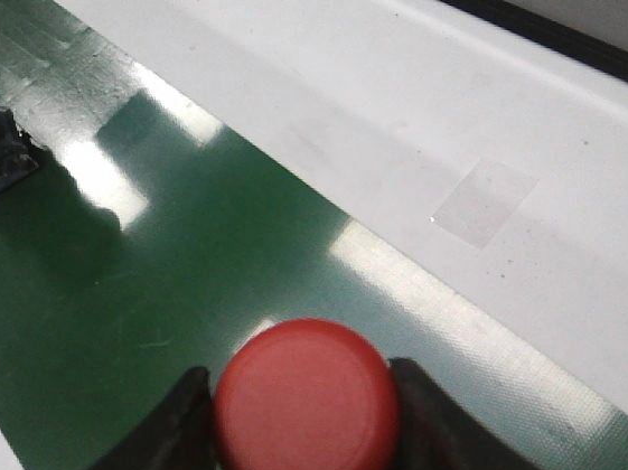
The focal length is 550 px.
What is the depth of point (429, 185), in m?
0.288
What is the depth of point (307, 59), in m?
0.348
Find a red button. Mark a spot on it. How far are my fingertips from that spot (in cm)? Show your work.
Where the fingertips would meet: pixel (309, 407), depth ≈ 11.7 cm
Red button: pixel (307, 402), depth ≈ 10.2 cm
Forward = object depth - fingertip depth = 10.2 - 11.7 = -1.5 cm
Right of the fingertips ≈ -0.1 cm
Down from the fingertips ≈ -0.5 cm
Straight-line distance = √(forward² + right² + down²) = √((-1.5)² + (-0.1)² + (-0.5)²) = 1.6 cm
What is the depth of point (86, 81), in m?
0.284
